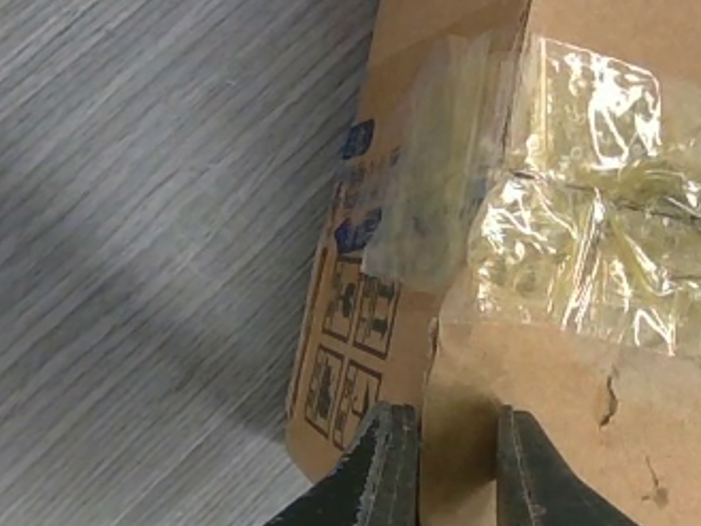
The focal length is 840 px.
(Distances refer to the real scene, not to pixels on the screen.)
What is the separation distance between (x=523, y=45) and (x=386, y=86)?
67 millimetres

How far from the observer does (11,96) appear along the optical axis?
20.7 cm

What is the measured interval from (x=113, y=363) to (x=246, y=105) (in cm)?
7.3

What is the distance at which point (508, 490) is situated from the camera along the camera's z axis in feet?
0.338

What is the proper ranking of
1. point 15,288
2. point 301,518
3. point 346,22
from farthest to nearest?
1. point 346,22
2. point 15,288
3. point 301,518

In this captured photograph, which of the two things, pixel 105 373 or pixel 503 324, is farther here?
pixel 105 373

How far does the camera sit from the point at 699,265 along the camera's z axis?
0.154 meters

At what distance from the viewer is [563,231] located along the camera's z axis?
0.145 metres

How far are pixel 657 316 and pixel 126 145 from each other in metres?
0.133

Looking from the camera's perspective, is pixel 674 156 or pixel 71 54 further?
pixel 71 54

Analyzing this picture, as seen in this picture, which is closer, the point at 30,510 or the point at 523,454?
the point at 523,454

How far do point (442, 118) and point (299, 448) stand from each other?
3.77 inches

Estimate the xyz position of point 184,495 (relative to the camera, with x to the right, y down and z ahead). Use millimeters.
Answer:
(-42, 60, 220)

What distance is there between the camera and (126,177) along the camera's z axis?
8.46 inches

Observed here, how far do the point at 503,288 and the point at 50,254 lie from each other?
0.118 meters

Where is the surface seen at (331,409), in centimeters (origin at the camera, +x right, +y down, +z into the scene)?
(-0.4, 3.3, 19.0)

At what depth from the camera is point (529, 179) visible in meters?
0.142

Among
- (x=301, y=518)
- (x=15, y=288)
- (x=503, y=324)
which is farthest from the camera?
(x=15, y=288)

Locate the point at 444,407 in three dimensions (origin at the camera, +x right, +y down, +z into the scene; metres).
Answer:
(0.016, 0.025, 0.140)

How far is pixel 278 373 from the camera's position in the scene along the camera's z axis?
0.742 feet

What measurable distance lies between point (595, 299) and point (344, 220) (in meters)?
0.082

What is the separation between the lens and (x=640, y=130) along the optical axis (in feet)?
0.487

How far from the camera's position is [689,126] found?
151 mm
